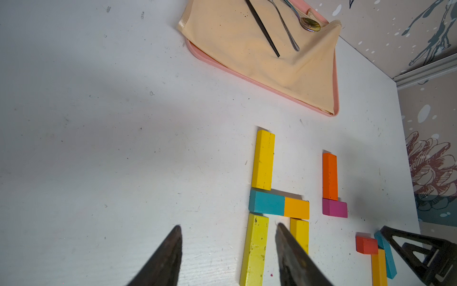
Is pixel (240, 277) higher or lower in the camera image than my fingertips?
In the camera image, pixel (240, 277) appears lower than the fingertips.
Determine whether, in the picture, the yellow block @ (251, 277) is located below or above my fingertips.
The yellow block @ (251, 277) appears below the fingertips in the picture.
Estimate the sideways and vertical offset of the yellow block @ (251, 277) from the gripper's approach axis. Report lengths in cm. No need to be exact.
Go 3 cm to the right and 17 cm down.
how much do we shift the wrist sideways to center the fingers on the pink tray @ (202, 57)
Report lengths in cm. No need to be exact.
Around 4 cm to the left.
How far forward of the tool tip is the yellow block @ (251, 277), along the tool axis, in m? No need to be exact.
About 0.05 m along the axis.
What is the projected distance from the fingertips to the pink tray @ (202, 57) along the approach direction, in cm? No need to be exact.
21 cm forward.
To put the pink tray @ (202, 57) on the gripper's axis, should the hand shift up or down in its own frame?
For pointing at the pink tray @ (202, 57), the required vertical shift in the end effector's frame is up.
